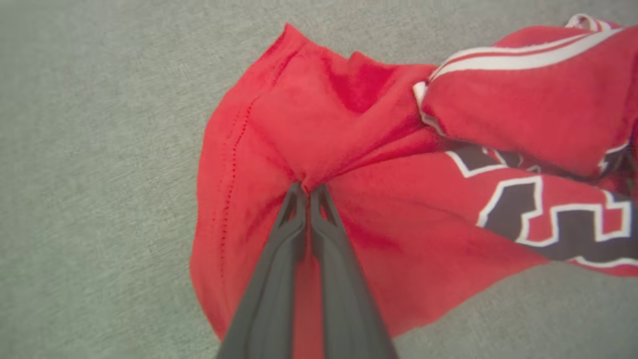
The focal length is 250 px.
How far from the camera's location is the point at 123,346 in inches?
4.79

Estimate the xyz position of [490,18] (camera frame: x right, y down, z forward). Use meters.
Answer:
(0.127, -0.112, 0.173)

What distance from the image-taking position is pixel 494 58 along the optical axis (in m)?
0.110

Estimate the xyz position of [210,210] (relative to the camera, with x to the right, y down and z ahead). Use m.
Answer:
(-0.056, 0.020, 0.128)

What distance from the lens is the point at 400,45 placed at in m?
0.165

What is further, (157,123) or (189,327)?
(157,123)

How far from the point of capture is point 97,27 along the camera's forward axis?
17.4cm

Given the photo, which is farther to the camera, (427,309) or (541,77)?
(427,309)

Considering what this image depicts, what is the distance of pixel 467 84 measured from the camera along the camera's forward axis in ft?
0.369

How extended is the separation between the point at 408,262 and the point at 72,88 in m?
0.242

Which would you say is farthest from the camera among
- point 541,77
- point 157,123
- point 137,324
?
point 157,123

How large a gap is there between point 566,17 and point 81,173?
14.17 inches

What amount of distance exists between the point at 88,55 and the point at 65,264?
14.2cm

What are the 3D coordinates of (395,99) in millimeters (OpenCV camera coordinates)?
(43, -39, 133)

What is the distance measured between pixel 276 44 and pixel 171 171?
0.104m

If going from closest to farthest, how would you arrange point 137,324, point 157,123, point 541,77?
point 541,77
point 137,324
point 157,123

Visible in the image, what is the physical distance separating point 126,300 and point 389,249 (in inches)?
5.62

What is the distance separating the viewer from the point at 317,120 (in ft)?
0.428

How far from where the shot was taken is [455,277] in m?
0.129

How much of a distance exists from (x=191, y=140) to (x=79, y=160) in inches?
2.82

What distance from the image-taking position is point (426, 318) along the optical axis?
0.425 ft

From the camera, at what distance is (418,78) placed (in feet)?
0.451
